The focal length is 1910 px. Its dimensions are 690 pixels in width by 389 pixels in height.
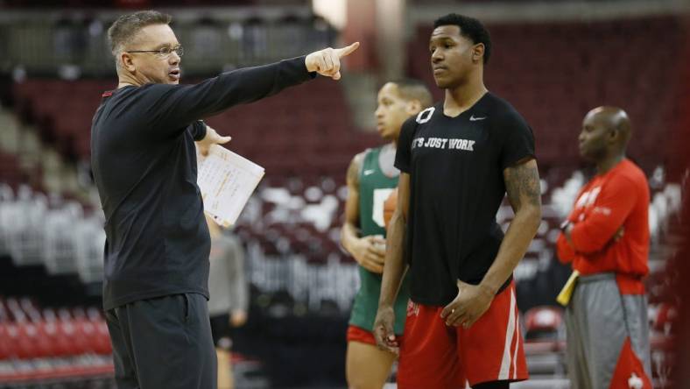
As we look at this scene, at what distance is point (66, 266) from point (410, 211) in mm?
18800

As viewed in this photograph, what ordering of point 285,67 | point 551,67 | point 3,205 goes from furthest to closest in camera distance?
point 551,67 > point 3,205 > point 285,67

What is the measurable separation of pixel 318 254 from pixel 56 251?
4.20 metres

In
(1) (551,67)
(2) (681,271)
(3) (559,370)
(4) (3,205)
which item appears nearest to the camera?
(2) (681,271)

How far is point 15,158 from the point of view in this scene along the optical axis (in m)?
32.5

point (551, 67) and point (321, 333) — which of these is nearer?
point (321, 333)

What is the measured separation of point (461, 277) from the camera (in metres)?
6.55

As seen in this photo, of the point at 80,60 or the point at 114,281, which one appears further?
the point at 80,60

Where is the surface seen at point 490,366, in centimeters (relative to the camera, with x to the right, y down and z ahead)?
(49, 58, 640)

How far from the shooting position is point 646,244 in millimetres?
9391

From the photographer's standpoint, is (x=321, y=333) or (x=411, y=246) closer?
(x=411, y=246)

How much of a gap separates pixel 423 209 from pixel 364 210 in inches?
107

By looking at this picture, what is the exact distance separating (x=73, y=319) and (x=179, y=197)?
1534cm

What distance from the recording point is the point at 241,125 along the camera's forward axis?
111 feet

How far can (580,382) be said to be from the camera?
30.5 feet

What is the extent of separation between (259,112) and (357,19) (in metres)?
6.40

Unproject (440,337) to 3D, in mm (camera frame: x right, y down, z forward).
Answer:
(334, 498, 6637)

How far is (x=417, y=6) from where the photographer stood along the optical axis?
4056 cm

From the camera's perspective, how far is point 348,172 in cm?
985

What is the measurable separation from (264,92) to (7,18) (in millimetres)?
36436

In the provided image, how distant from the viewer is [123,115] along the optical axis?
20.5 ft

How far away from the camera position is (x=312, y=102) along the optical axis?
36156 millimetres

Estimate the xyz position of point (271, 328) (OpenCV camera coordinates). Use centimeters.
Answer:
(-83, 151, 2152)
